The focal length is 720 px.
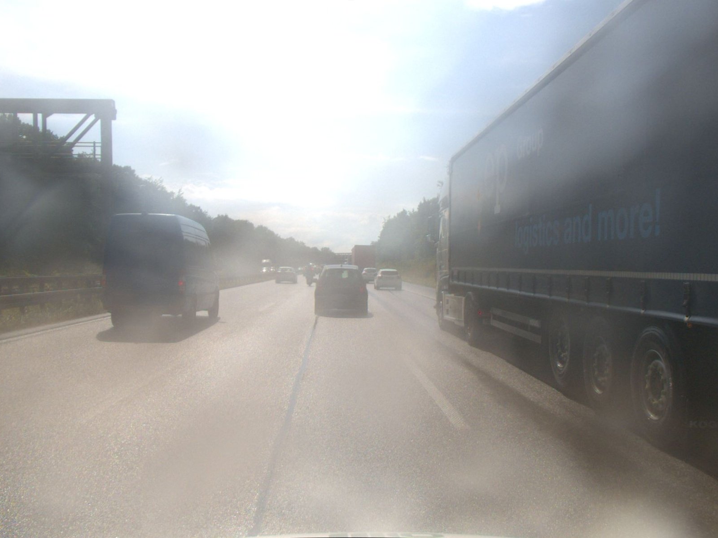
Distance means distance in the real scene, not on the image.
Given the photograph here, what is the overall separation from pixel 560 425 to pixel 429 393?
6.56 feet

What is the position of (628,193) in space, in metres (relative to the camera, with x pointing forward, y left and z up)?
(6.78, -2.51, 0.67)

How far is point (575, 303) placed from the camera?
848 centimetres

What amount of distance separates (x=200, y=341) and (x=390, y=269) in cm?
3592

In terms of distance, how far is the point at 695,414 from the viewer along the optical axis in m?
5.91

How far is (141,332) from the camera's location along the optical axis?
16.6 m

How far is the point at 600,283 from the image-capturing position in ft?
25.2

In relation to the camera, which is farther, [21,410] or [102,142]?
[102,142]

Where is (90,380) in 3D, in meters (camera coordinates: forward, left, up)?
(9.65, 3.59, -1.42)

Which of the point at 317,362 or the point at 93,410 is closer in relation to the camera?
the point at 93,410

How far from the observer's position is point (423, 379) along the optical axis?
1018 centimetres

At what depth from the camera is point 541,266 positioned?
982 centimetres

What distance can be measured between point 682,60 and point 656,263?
5.33 ft

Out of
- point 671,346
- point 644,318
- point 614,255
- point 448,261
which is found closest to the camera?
point 671,346

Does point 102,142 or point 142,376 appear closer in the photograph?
point 142,376

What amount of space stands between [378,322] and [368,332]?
3007mm

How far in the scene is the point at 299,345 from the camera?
47.0 ft

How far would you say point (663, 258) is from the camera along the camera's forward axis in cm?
624

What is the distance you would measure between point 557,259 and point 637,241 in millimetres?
2427

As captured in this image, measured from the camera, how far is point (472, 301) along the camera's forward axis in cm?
1487

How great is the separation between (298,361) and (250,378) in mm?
1840

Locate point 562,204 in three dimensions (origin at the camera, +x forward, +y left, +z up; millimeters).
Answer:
(8814, -2465, 744)

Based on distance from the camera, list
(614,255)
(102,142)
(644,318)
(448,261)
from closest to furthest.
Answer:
(644,318) < (614,255) < (448,261) < (102,142)
